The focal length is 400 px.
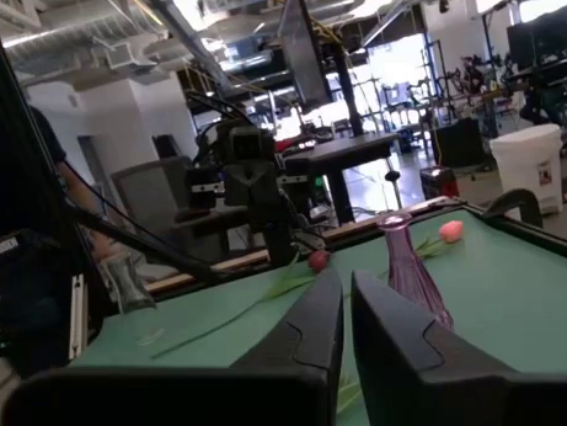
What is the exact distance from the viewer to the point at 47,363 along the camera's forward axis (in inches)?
31.10

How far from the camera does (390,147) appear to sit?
124.9cm

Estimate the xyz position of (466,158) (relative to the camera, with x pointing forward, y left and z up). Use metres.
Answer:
(4.506, -2.121, 0.632)

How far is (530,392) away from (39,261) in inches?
36.45

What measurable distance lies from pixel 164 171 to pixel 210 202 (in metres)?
1.494

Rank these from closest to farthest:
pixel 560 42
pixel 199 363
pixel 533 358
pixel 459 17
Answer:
pixel 533 358 → pixel 199 363 → pixel 560 42 → pixel 459 17

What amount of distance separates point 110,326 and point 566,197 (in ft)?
10.507

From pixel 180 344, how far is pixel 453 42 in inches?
206.09

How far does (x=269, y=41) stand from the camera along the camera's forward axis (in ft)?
17.279

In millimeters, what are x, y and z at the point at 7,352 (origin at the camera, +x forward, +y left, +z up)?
(788, 523, -266)

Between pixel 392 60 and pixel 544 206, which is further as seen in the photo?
pixel 392 60

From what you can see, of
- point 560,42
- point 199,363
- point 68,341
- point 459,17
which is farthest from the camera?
point 459,17

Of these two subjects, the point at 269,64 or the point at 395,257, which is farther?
the point at 269,64

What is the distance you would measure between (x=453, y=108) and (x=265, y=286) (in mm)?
4649

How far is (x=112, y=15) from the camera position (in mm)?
4262

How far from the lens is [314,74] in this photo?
4.182 ft

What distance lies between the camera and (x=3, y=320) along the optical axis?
2.627 ft

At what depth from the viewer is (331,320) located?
0.245ft

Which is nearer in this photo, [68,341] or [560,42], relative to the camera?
[68,341]

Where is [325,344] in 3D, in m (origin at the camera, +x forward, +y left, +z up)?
(0.065, -0.007, -0.022)

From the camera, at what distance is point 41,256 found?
2.651 feet

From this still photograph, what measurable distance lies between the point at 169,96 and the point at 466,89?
3751 millimetres

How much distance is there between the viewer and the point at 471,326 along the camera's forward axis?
1.368 feet
